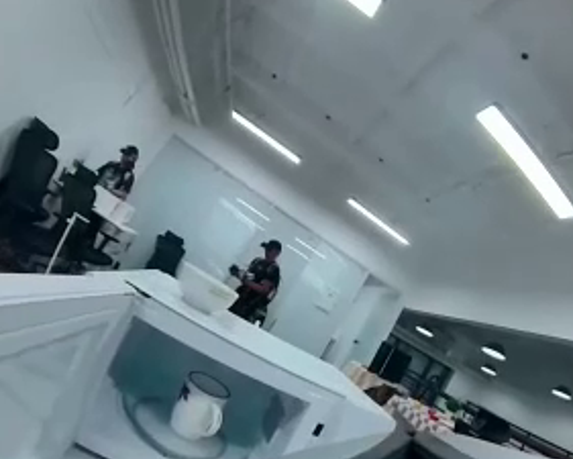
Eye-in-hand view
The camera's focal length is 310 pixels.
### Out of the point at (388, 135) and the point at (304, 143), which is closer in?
the point at (388, 135)

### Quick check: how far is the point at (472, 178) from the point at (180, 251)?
4.46 m

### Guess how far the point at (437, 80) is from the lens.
2.93 m

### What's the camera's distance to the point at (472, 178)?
3.75 m

